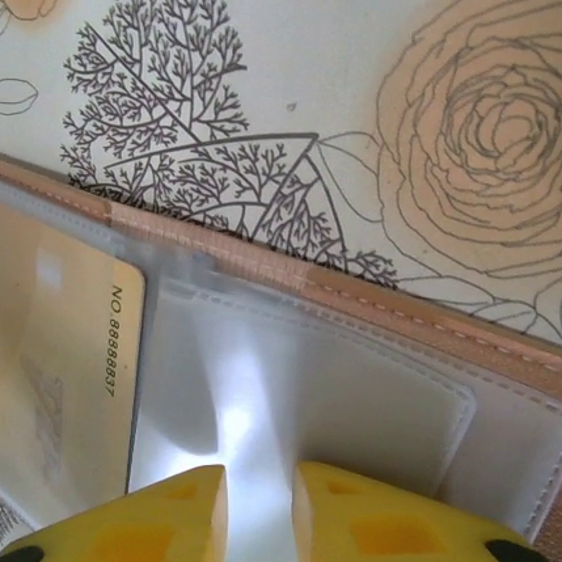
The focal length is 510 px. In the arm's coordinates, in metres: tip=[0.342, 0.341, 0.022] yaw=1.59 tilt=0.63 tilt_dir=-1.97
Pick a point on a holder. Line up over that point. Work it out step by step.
Holder: pixel (463, 325)
Where the gripper would land: (277, 475)
Gap right in the image ≈ 0.032 m
Gap up in the image ≈ 0.033 m
Image right, in the arm's axes = (cos(yaw), sin(yaw)) = (cos(1.59), sin(1.59)) = (-0.019, 1.000)
Image up, in the arm's axes = (-sin(yaw), cos(yaw)) = (-1.000, -0.019)
Move = gap right × image right + gap up × image up = 0.032 × (-0.019, 1.000) + 0.033 × (-1.000, -0.019) = (-0.034, 0.031) m
Goal = tip + move = (0.342, 0.341) + (-0.034, 0.031) = (0.308, 0.372) m
Distance to move = √((-0.034)² + 0.031²) = 0.046 m
Already lined up (within 0.02 m)? 0.046 ≥ 0.02, so no
